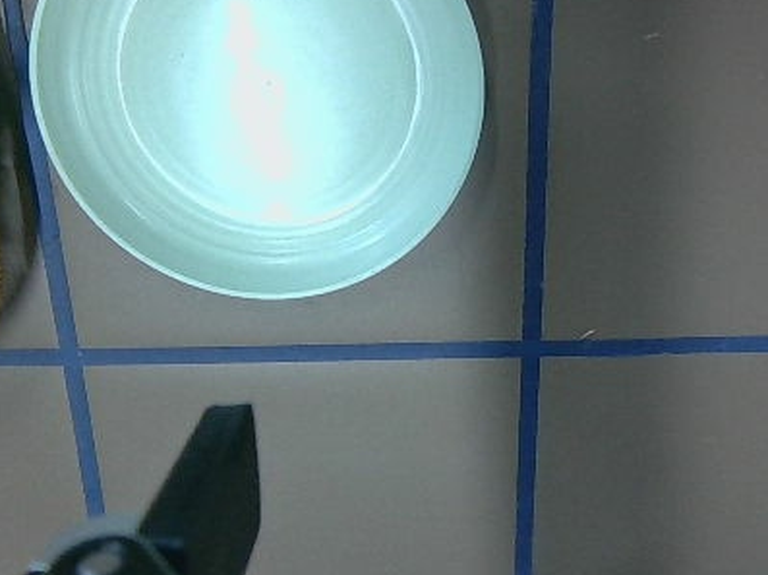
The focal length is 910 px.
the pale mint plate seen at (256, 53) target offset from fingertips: Left 11 centimetres / up 5 centimetres / forward 26 centimetres.
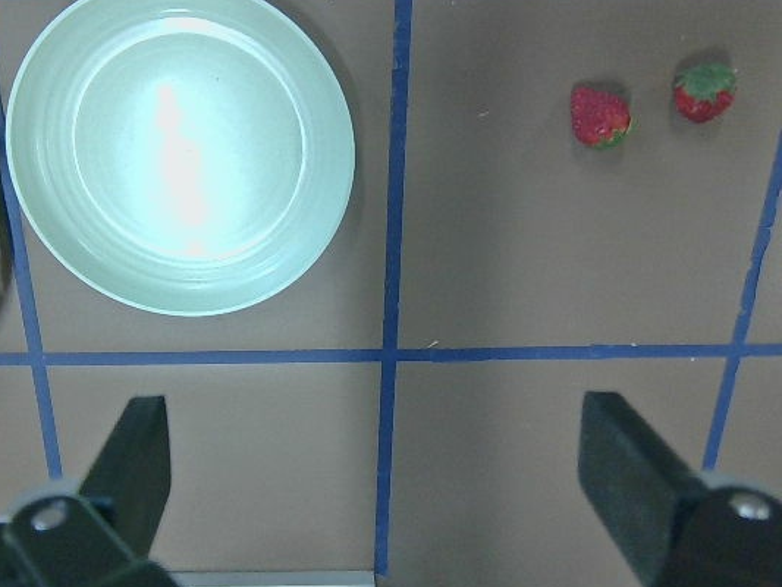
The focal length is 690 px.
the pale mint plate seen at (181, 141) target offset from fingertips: Left 10 centimetres / up 5 centimetres / forward 26 centimetres.
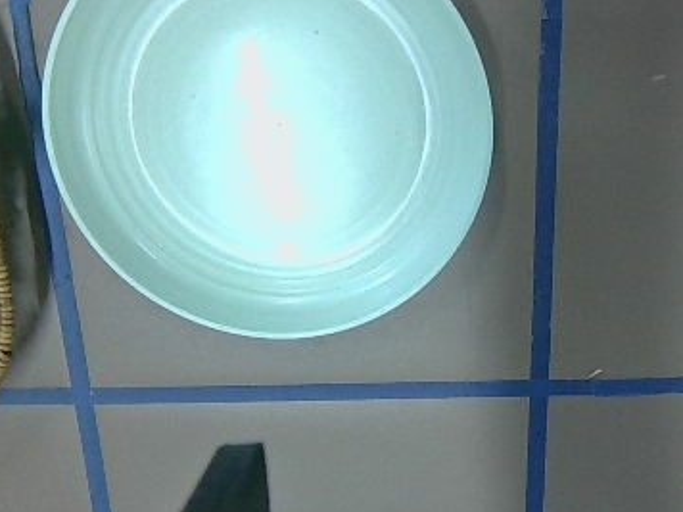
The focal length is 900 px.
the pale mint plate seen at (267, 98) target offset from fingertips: Left 11 centimetres / up 5 centimetres / forward 27 centimetres.
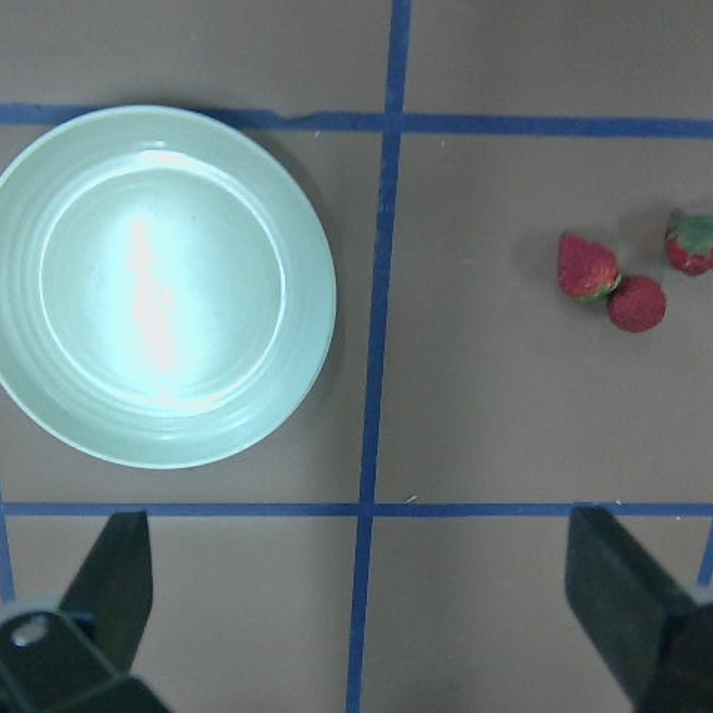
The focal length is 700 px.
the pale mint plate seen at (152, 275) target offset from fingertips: Left 10 centimetres / up 3 centimetres / forward 24 centimetres.
